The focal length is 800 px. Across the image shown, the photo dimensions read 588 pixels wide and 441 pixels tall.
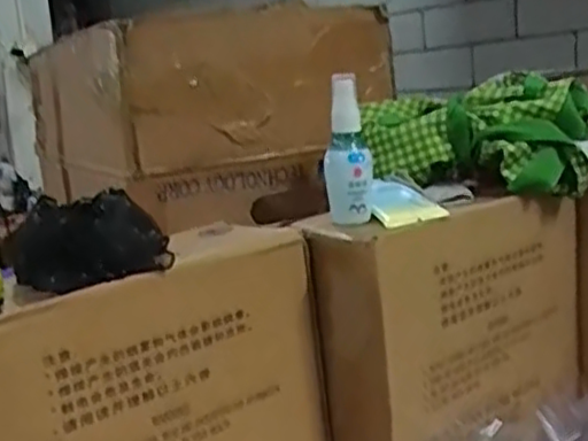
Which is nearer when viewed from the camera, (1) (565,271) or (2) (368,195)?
(2) (368,195)

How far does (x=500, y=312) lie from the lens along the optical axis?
70.4 centimetres

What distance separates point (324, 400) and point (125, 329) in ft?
0.662

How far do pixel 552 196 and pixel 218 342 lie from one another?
357 mm

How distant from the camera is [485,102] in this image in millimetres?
731

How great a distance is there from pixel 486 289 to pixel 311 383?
0.570 feet

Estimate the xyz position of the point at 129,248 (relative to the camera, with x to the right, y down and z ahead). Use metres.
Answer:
(-0.113, 0.019, 0.552)

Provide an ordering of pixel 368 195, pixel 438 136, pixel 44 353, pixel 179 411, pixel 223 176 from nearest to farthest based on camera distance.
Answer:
pixel 44 353, pixel 179 411, pixel 368 195, pixel 438 136, pixel 223 176

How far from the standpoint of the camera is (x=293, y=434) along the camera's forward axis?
2.110 feet

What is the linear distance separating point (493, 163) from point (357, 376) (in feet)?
0.773

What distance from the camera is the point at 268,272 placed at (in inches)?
23.81

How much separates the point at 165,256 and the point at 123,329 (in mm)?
58

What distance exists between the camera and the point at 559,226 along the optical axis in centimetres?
75.8

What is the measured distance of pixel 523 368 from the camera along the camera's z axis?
0.742 meters

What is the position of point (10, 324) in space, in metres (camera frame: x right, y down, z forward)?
(-0.172, 0.063, 0.491)

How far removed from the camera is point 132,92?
2.578ft

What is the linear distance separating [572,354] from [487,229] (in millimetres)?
198

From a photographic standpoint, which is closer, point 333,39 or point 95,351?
point 95,351

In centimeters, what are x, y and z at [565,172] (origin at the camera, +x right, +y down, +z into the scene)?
(24.3, -4.3, 70.5)

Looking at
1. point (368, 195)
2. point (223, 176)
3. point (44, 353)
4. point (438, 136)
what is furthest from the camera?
point (223, 176)

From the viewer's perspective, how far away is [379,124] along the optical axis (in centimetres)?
76.8

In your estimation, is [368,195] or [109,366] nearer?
[109,366]

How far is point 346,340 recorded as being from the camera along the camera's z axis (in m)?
0.642
